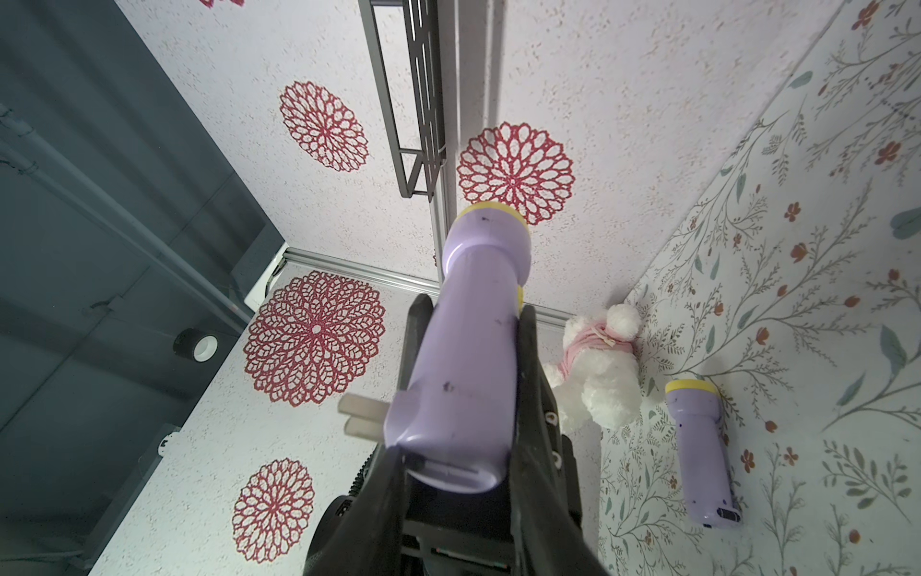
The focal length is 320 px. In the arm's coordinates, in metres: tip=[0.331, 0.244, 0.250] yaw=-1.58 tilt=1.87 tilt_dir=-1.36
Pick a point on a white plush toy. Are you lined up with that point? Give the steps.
White plush toy: pixel (593, 380)
Going straight down, the gripper lands at: (458, 466)
Error right in the picture ≈ 0.279 m
Error up in the picture ≈ 0.285 m
Picture right, in the arm's axes = (cos(yaw), sin(yaw)) = (cos(-1.58), sin(-1.58)) = (-0.009, -1.000)
Picture up, in the arm's axes = (-sin(yaw), cos(yaw)) = (1.000, -0.009)
Move = error right * picture right + error up * picture up = 0.279 * (-0.009, -1.000) + 0.285 * (1.000, -0.009) = (0.282, -0.282) m
New position = tip + move = (0.331, 0.244) + (0.282, -0.282) = (0.613, -0.038) m
Length of the move = sqrt(0.282^2 + (-0.282)^2) = 0.399 m
Lined up (within 0.02 m)? 0.399 >= 0.02, so no
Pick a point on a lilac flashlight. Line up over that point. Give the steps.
Lilac flashlight: pixel (692, 397)
Going straight down, the gripper lands at: (458, 466)
Error right in the picture ≈ 0.216 m
Error up in the picture ≈ 0.195 m
Picture right, in the arm's axes = (cos(yaw), sin(yaw)) = (cos(-1.58), sin(-1.58)) = (-0.009, -1.000)
Picture up, in the arm's axes = (-sin(yaw), cos(yaw)) = (1.000, -0.009)
Move = error right * picture right + error up * picture up = 0.216 * (-0.009, -1.000) + 0.195 * (1.000, -0.009) = (0.193, -0.218) m
New position = tip + move = (0.331, 0.244) + (0.193, -0.218) = (0.524, 0.026) m
Length of the move = sqrt(0.193^2 + (-0.218)^2) = 0.291 m
Lined up before the move (within 0.02 m)? 0.291 >= 0.02, so no
